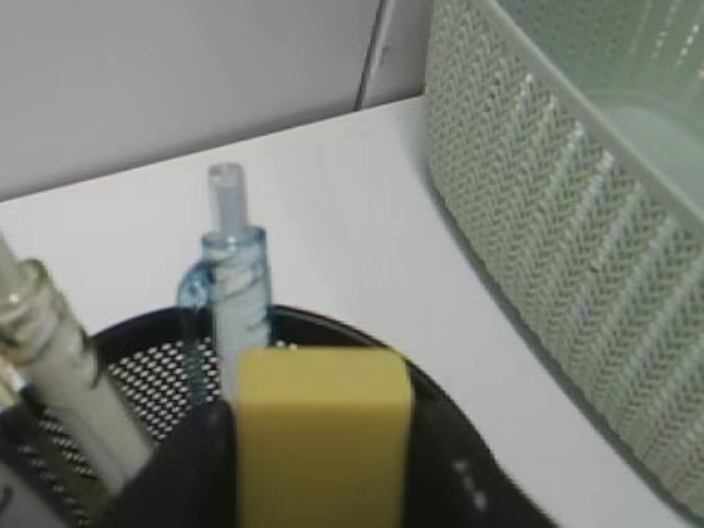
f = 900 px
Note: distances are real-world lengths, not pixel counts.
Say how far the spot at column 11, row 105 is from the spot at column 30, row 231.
4.0 centimetres.
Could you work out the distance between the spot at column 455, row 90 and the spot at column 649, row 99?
13.2 centimetres.
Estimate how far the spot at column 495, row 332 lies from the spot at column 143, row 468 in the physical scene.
20.7 centimetres.
